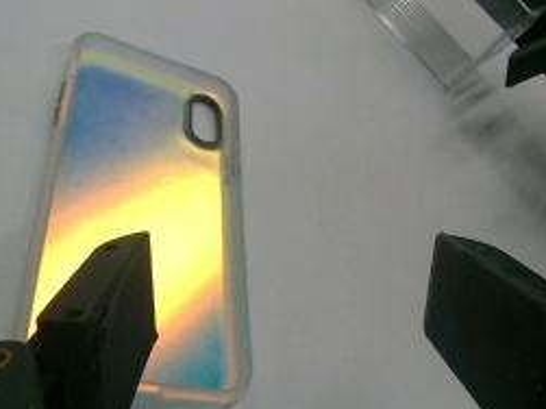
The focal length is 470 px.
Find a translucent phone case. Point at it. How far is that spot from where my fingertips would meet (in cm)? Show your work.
Where the fingertips would meet: at (285, 269), depth ≈ 11.2 cm
Translucent phone case: at (146, 162), depth ≈ 19.2 cm
Forward = object depth - fingertip depth = 19.2 - 11.2 = 8.0 cm
Right of the fingertips ≈ -4.9 cm
Down from the fingertips ≈ -4.2 cm
Total distance = √(forward² + right² + down²) = √(8.0² + (-4.9)² + (-4.2)²) = 10.3 cm
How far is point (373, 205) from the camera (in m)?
0.252
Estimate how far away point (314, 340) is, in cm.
19.1
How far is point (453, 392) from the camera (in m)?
0.217
